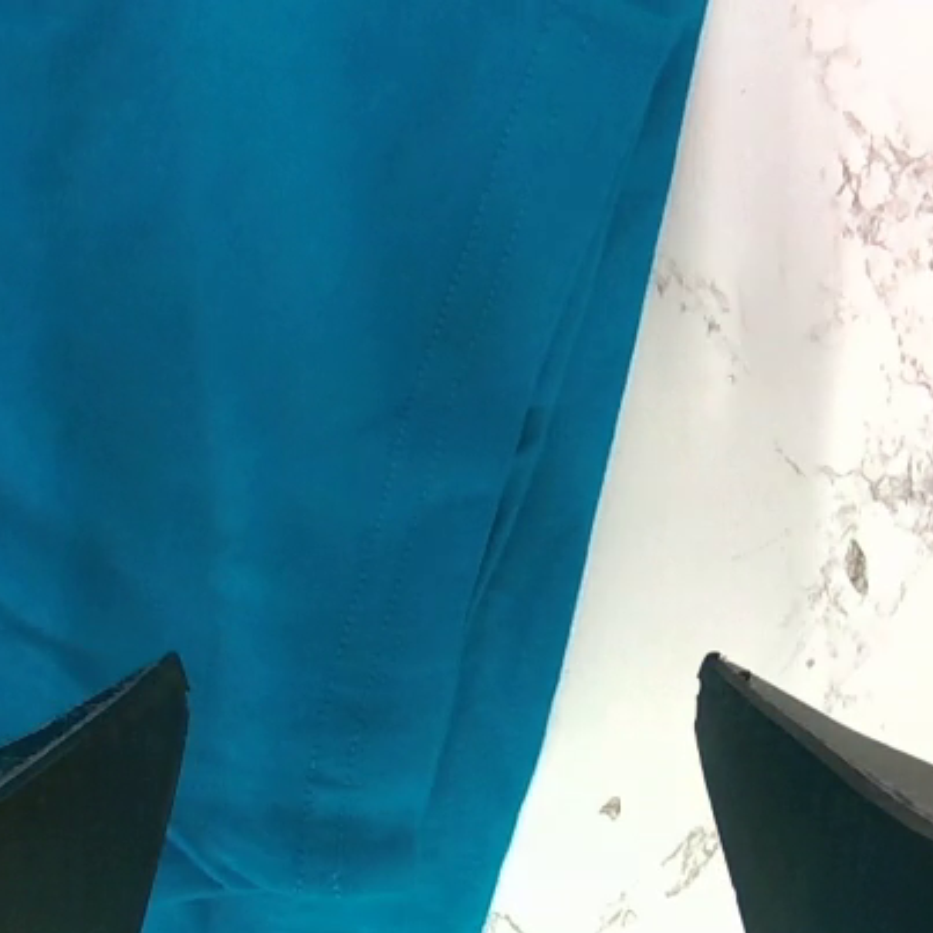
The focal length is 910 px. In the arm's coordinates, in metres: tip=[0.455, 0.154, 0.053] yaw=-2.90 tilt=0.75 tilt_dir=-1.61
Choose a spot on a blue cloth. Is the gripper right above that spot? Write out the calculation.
Blue cloth: at (200, 329)
Where the gripper would land: (395, 635)
Offset right in the picture ≈ -0.036 m
Offset up in the picture ≈ 0.059 m
Picture right, in the arm's axes = (cos(yaw), sin(yaw)) = (cos(-2.90), sin(-2.90)) = (-0.971, -0.239)
Picture up, in the arm's axes = (-sin(yaw), cos(yaw)) = (0.239, -0.971)
Move = offset right × picture right + offset up × picture up = -0.036 × (-0.971, -0.239) + 0.059 × (0.239, -0.971) = (0.049, -0.049) m
Goal = tip + move = (0.455, 0.154) + (0.049, -0.049) = (0.504, 0.105) m
Distance to move = √(0.049² + (-0.049)²) = 0.069 m
Lined up (within 0.02 m)? 0.069 ≥ 0.02, so no
